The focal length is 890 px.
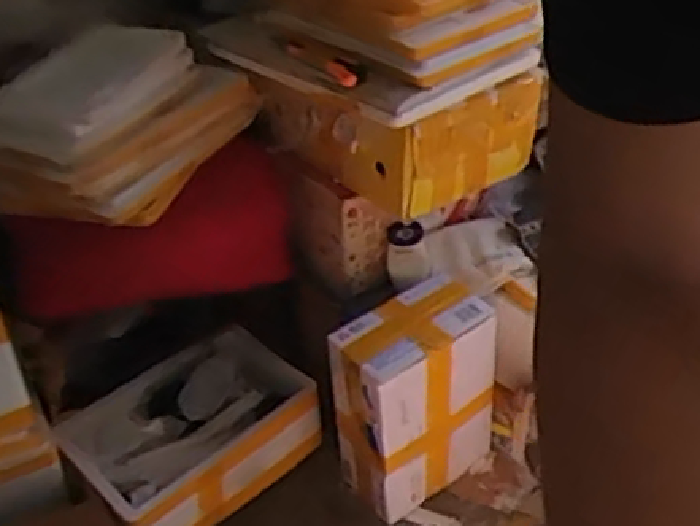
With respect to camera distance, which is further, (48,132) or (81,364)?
(81,364)

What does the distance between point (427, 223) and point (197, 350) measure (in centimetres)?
42.5

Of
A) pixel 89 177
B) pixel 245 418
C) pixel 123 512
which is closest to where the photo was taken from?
pixel 89 177

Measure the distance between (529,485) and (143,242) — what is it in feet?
2.121

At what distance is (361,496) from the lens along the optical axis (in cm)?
130.9

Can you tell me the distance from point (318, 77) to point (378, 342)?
0.345 meters

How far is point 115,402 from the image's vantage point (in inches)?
51.96

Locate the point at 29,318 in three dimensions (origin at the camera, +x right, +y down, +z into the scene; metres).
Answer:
(-0.434, 0.075, 1.214)

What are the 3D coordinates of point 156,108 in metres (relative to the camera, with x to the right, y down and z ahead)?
(-0.247, -0.197, 1.142)

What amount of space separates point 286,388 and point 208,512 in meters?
0.206

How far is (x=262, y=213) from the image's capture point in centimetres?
125.9

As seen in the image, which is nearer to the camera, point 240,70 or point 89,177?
point 89,177

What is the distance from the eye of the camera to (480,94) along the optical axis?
3.612 ft

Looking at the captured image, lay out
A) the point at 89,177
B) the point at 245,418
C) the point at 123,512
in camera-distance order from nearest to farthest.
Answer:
the point at 89,177, the point at 123,512, the point at 245,418

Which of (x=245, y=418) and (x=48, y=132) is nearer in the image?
(x=48, y=132)

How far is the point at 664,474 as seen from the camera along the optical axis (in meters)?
0.299

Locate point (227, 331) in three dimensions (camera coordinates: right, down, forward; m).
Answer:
(-0.195, 0.109, 1.428)

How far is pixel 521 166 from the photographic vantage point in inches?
48.88

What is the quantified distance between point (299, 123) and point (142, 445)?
0.501m

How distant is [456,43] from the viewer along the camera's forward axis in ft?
3.496

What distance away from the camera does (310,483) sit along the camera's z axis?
132.7 centimetres

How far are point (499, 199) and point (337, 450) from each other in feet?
1.439

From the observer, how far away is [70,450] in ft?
4.095
